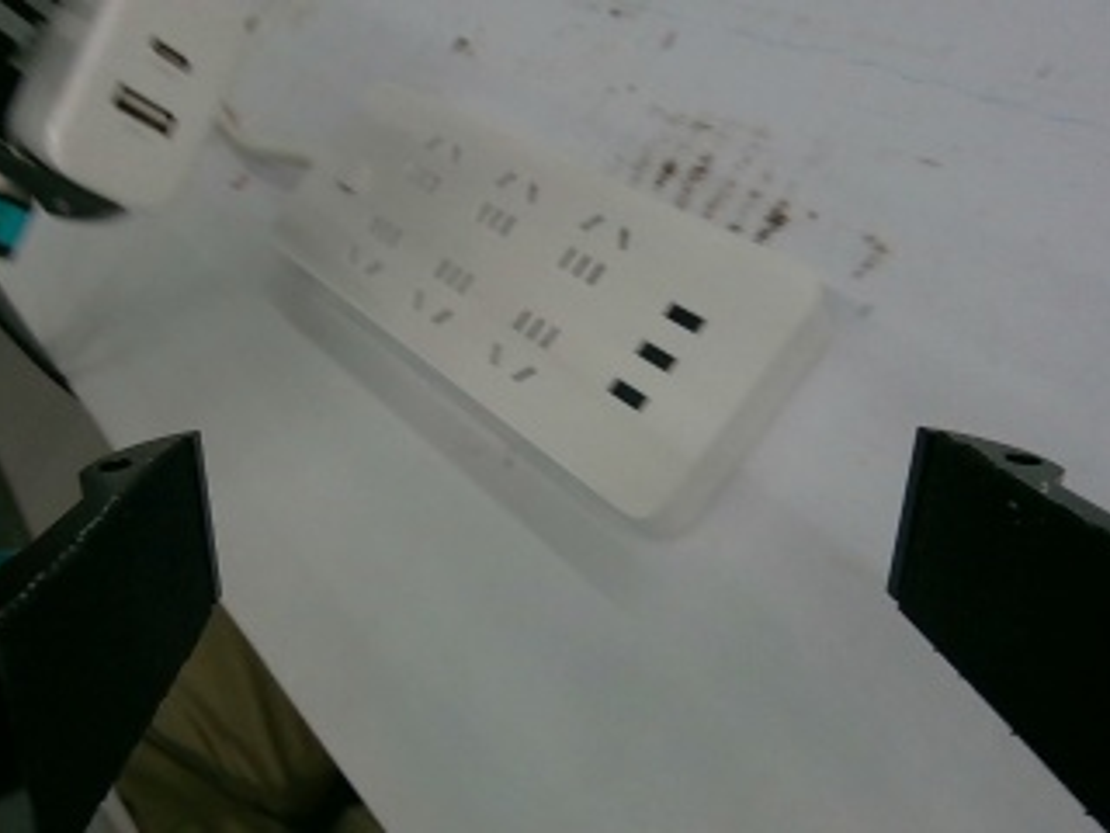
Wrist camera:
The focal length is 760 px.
After rotating this photo by 180 degrees, is the white charger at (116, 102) to the right or left of the satin white plastic power strip? right
In a left-to-right scan of the image, is the white charger met before or after the midpoint? before
To bring the camera into contact with one of the satin white plastic power strip or the white charger, which needs more travel? the satin white plastic power strip
With +z pointing forward from the camera, does the satin white plastic power strip have the lesser z coordinate compared with the white charger? no
